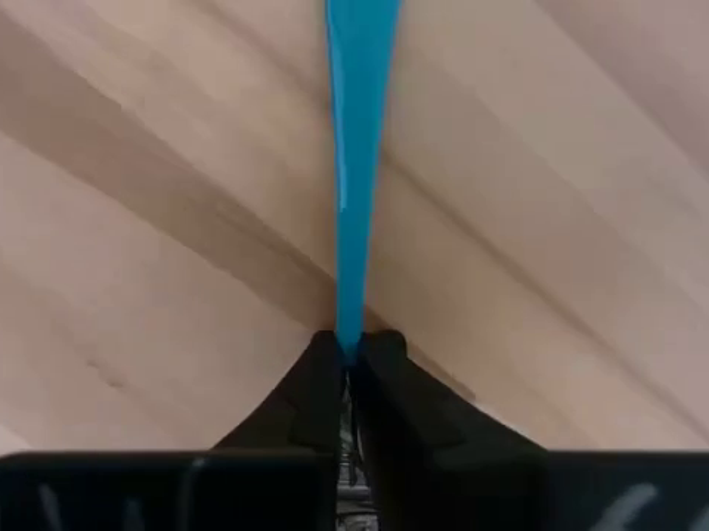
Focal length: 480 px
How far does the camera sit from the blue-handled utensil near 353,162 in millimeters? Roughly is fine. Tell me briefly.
The range from the camera to the blue-handled utensil near 353,162 is 96mm.
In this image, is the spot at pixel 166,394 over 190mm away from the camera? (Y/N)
N
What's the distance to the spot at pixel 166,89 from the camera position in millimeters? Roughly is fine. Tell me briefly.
The depth of the spot at pixel 166,89 is 95mm.
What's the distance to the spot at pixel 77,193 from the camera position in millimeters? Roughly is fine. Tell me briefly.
The spot at pixel 77,193 has a depth from the camera of 103mm.
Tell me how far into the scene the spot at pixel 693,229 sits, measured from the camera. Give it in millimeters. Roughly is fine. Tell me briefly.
The z-distance from the camera to the spot at pixel 693,229 is 103mm.
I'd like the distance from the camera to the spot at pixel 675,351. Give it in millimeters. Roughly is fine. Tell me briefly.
The distance between the lens and the spot at pixel 675,351 is 111mm.
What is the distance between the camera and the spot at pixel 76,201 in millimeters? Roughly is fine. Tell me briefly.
The spot at pixel 76,201 is at a depth of 103mm.
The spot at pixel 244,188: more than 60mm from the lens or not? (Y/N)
Y
